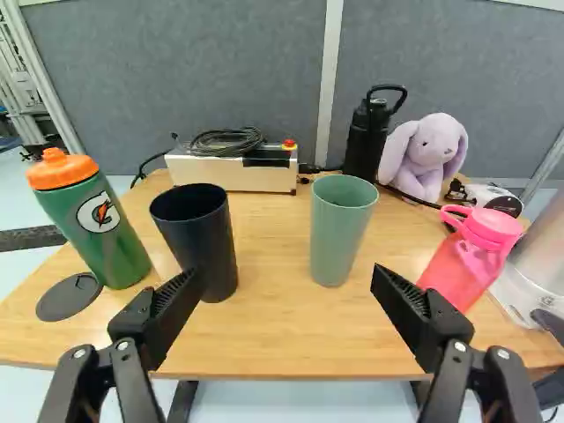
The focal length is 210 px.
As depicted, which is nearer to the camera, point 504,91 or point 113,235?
point 113,235

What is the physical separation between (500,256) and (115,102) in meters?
0.98

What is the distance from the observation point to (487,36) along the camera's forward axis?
0.54 m

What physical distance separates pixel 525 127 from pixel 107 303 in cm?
123.3

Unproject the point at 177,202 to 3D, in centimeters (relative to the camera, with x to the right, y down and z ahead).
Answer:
(-15.3, -2.4, 28.5)

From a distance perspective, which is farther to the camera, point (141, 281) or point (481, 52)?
point (481, 52)

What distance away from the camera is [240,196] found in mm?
590

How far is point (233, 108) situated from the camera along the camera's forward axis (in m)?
0.67

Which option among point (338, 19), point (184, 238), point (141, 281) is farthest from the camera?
point (338, 19)

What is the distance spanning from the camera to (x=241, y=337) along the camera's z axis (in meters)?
0.29

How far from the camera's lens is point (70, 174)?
0.24 meters

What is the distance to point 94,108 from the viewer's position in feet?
2.16

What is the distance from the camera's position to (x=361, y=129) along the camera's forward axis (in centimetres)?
39.2

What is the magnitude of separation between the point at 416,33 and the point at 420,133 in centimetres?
30.9

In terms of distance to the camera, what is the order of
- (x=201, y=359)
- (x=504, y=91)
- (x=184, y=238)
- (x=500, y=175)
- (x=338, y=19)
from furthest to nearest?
1. (x=500, y=175)
2. (x=504, y=91)
3. (x=338, y=19)
4. (x=201, y=359)
5. (x=184, y=238)

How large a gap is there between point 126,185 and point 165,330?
0.87 m

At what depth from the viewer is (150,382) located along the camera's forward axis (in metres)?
0.09

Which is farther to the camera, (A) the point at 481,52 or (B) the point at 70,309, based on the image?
(A) the point at 481,52

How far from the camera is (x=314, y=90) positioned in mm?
643

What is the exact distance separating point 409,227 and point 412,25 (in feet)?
1.78

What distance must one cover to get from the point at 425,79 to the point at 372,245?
556 mm

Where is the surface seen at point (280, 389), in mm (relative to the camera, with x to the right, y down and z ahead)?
(-32, 625, 761)

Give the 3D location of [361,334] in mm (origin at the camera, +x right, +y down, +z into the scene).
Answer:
(102, 162, 294)
